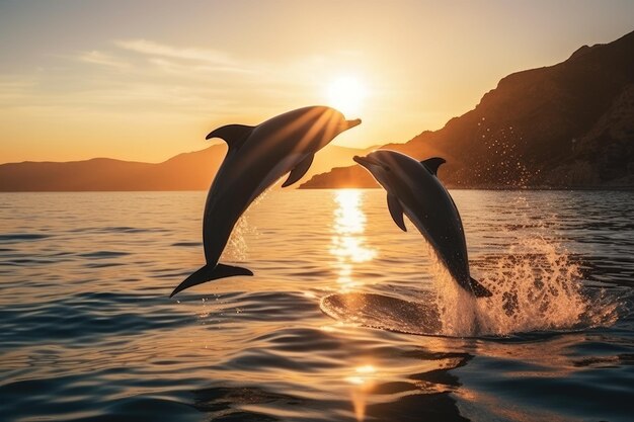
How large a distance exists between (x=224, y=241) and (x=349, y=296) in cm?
766

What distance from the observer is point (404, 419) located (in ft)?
22.0

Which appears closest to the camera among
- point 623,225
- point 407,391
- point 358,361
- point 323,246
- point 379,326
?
point 407,391

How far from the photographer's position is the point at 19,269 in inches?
769

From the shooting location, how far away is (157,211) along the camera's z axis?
69125mm

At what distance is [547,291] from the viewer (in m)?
15.6

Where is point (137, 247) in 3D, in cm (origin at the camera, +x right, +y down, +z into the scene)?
(-776, 157, 2698)

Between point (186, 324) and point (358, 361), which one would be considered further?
point (186, 324)

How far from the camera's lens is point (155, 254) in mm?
24328

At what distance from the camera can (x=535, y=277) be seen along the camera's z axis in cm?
1898

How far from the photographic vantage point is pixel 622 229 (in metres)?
35.3

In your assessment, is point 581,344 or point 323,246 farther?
point 323,246

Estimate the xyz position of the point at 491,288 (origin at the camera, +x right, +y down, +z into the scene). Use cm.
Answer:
(451, 201, 1612)

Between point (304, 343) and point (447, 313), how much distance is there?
354cm

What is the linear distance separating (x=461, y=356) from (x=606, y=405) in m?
2.46

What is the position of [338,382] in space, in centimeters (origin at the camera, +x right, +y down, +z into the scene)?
(29, 225, 821)

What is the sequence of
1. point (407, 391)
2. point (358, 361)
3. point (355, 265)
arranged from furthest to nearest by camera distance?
point (355, 265) > point (358, 361) > point (407, 391)

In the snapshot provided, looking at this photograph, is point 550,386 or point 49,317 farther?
point 49,317

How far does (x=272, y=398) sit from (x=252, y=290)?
8592mm

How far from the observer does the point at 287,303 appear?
14.3 m

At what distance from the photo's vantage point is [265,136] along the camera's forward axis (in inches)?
287

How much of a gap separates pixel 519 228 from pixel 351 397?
111ft

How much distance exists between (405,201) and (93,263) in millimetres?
14987
